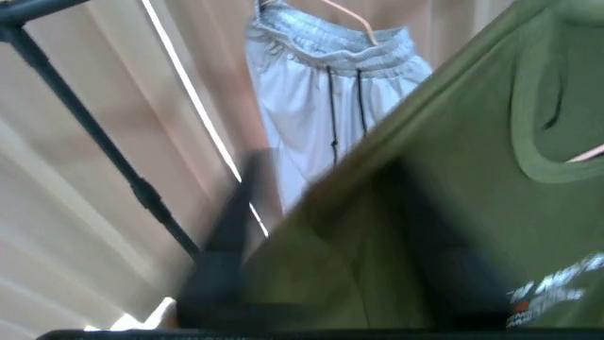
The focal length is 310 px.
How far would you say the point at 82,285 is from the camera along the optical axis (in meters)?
1.024

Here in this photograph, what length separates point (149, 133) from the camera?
700mm

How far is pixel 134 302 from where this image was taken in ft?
3.832

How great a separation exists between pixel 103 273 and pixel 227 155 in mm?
623

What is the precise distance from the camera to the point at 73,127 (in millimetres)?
679

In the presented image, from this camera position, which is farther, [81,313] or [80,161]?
[81,313]

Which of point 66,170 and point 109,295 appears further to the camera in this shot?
point 109,295

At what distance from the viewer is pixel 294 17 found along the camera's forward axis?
45.2cm

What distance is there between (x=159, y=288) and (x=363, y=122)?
1063 millimetres

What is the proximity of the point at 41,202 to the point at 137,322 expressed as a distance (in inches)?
28.53

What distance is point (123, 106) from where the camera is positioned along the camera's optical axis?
640mm

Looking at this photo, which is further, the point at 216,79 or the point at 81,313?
the point at 81,313

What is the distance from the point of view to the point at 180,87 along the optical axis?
662 mm

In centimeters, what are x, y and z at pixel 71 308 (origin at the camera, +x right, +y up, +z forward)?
(-80.9, -49.5, 108.6)

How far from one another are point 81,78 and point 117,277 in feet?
2.428

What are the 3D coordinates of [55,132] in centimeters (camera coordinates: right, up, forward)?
(-52.6, 8.0, 66.1)

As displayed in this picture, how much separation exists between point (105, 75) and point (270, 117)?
330mm

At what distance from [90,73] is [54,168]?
0.287 m

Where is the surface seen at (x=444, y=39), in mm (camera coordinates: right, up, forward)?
(352, 314, 733)

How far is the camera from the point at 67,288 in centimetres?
101.0

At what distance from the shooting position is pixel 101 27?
0.537 metres
